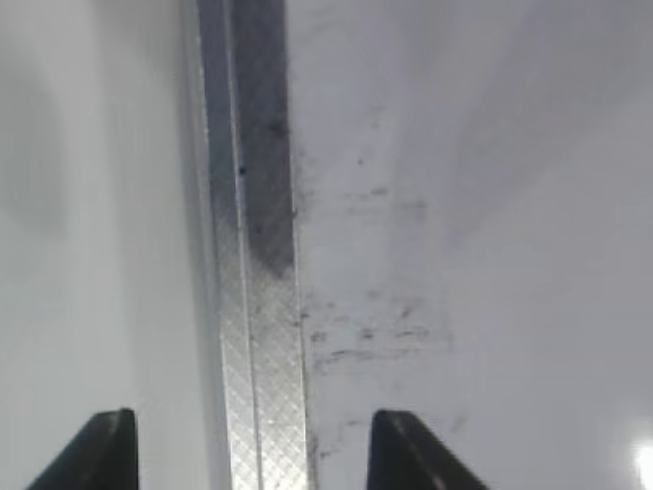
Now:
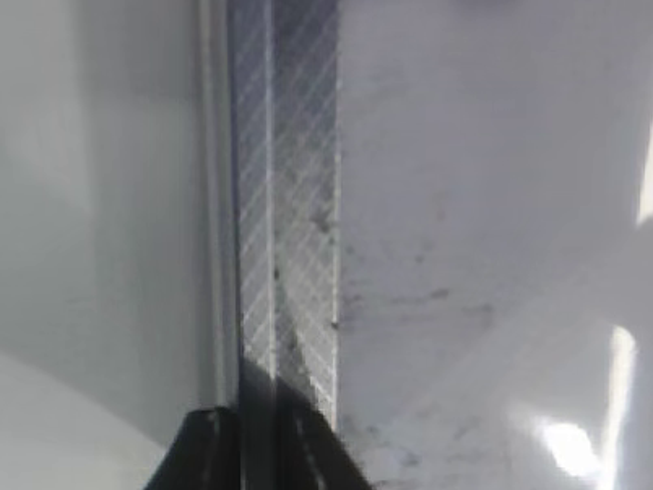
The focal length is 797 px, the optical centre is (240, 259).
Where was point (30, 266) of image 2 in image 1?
[60, 167]
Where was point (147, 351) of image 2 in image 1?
[150, 238]
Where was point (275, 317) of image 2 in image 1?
[245, 206]
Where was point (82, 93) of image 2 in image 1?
[94, 34]
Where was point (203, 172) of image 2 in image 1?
[187, 94]
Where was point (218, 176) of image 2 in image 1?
[198, 96]
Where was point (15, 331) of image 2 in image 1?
[50, 218]
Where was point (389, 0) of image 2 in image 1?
out of view
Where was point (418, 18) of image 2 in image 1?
out of view
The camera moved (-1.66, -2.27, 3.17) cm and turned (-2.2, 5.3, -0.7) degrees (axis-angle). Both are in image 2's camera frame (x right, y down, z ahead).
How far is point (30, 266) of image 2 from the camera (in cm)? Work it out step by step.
Match in image 1: (60, 167)
Lens distortion: small
Without the rotation = (60, 167) rotated by (2.2, -5.3, 0.7) degrees = (-19, 130)
Disparity in y = 130 − 266 = -136 px
Pixels from centre = 130 − 259 = -129 px
Depth = (focal length × move down − pixels from centre × move ahead) ÷ disparity = (797 × (-2.27) − (-129) × 3.17) ÷ (-136) = (-1809.19 − (-408.93)) ÷ (-136) = -1400.26 ÷ (-136) = 10.3 cm
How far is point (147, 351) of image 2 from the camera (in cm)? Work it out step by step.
Match in image 1: (150, 238)
Lens distortion: small
Without the rotation = (150, 238) rotated by (2.2, -5.3, 0.7) degrees = (75, 205)
Disparity in y = 205 − 351 = -146 px
Pixels from centre = 205 − 259 = -54 px
Depth = (focal length × move down − pixels from centre × move ahead) ÷ disparity = (797 × (-2.27) − (-54) × 3.17) ÷ (-146) = (-1809.19 − (-171.18)) ÷ (-146) = -1638.01 ÷ (-146) = 11.2 cm
